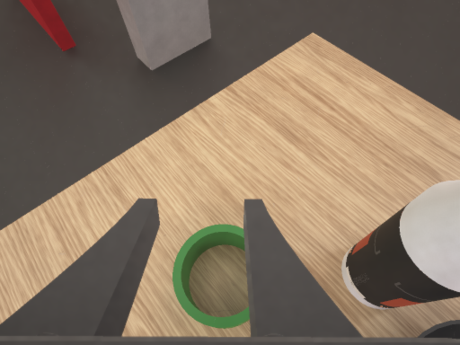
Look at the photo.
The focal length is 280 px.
How far is the roll of tape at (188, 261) beyond where the jaws currently end, along the gripper axis in inches? Tell me briefly. -> 5.1 in from the fingertips.
Relative to the hand, does the roll of tape fall on the left or right? Tell me briefly. -> Looks like left.
How far away from the viewer does the bottle sit in inches? Tell me briefly. -> Close to 7.3 in.
Tool tip moves 15 in along its heading. Still short of the surface at (119, 199) afterwards? -> no
Does the hand have to go higher or lower in its camera image to point at the roll of tape? Answer in a sentence. -> Go down.
How far do I need to slide sideways to line up with the bottle in inches? Tell me briefly. -> Should be 5.1 in right.
Q: in the gripper's own frame, how should the end effector translate to align with the surface at (304, 56) in inches? Tell me briefly. -> 5.4 in right and 0.8 in up.
Q: lateral offset of the surface at (284, 60) from the end effector's fingertips. In inches, please. Tell me briefly. -> 4.0 in right, approximately.
